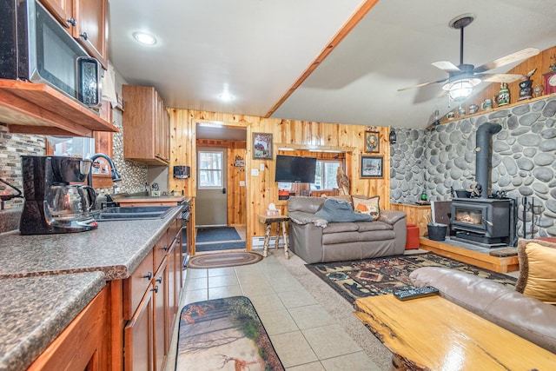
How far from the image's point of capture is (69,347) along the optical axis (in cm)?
52

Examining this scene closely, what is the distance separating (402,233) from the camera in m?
3.98

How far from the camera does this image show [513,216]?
3857mm

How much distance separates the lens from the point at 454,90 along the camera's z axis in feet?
9.46

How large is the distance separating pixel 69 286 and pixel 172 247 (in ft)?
4.34

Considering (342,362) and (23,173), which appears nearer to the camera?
(23,173)

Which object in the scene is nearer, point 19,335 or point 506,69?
point 19,335

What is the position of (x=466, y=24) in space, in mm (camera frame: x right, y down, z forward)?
(2244, -1909, 2957)

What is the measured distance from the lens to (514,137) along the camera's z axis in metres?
3.96

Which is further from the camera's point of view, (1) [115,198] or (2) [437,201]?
(2) [437,201]

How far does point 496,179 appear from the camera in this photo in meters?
4.18

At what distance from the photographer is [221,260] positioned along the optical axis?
3750 millimetres

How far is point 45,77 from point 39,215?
655mm

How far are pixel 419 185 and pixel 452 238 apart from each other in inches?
58.1

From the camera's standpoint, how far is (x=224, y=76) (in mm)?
2824

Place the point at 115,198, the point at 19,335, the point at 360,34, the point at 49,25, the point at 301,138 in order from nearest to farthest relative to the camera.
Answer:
the point at 19,335
the point at 49,25
the point at 115,198
the point at 360,34
the point at 301,138

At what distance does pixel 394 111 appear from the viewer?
4684 mm

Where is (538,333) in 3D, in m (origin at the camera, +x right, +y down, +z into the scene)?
(0.90, 0.51, 0.86)

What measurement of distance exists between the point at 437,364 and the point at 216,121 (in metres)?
4.07

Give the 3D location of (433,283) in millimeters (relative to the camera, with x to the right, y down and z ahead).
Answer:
(801, 504, 1279)

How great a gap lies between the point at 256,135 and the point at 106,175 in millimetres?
2530

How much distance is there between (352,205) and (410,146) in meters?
2.19

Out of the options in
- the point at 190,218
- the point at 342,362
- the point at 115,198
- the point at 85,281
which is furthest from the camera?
the point at 190,218
